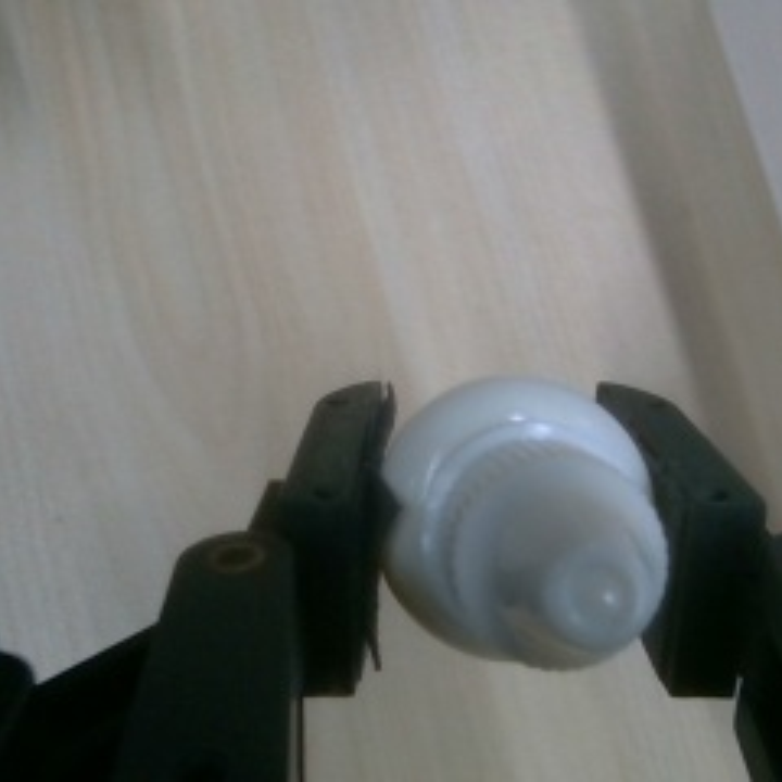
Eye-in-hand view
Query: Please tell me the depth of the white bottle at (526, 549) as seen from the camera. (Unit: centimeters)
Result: Depth: 7.0 cm.
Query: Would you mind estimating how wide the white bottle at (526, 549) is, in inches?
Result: I'd estimate 1.1 in.
